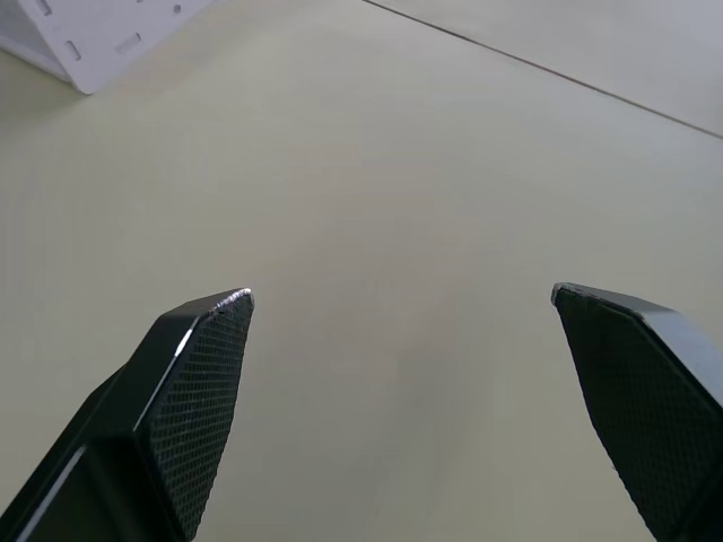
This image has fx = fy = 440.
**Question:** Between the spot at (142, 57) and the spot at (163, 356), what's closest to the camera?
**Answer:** spot at (163, 356)

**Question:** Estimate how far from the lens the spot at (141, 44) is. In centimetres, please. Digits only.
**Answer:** 29.1

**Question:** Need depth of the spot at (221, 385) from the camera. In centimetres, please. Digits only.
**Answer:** 8.1

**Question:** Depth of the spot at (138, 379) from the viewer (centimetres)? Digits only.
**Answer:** 6.1

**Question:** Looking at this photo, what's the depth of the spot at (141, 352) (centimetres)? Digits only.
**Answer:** 6.5

